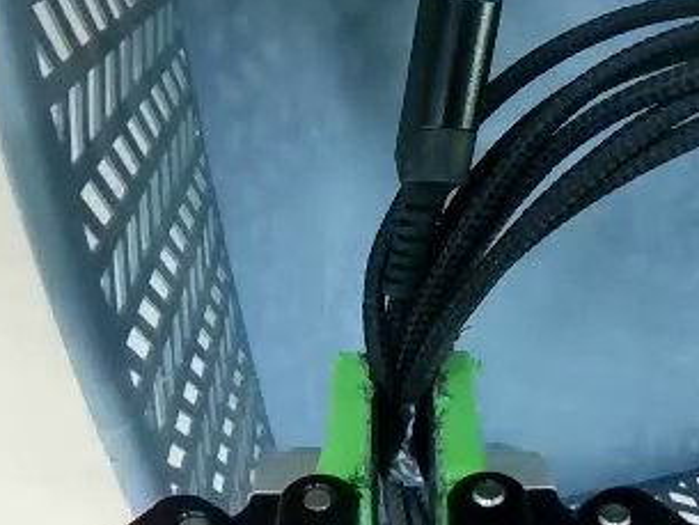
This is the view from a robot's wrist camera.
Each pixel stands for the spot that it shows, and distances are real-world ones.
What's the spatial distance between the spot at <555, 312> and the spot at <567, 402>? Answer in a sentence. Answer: I get 4.6cm.
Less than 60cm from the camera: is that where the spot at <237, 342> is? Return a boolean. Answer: True
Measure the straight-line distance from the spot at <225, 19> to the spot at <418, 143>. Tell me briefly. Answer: Roughly 14.2cm.
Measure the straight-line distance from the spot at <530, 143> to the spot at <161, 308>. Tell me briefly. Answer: 11.1cm or so.
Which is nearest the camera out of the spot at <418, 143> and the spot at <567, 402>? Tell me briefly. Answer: Should be the spot at <418, 143>.
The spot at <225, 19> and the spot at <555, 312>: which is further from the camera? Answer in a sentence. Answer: The spot at <555, 312> sits farther back.
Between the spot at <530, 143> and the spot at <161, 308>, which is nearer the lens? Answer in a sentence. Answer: It's the spot at <530, 143>.
